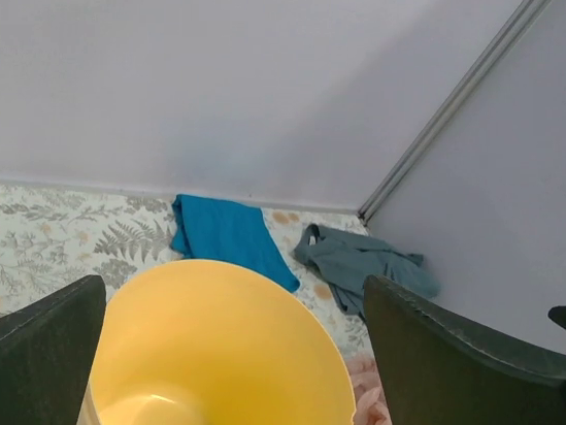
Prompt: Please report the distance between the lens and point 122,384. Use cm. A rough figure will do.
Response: Maybe 50 cm.

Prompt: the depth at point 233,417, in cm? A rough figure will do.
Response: About 52 cm.

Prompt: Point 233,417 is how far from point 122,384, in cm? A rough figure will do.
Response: Looks like 14 cm.

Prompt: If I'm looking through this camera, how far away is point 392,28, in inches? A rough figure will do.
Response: The depth is 32 in.

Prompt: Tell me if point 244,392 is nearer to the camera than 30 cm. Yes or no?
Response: no

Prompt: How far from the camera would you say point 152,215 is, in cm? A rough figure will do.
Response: The camera is 80 cm from point 152,215.

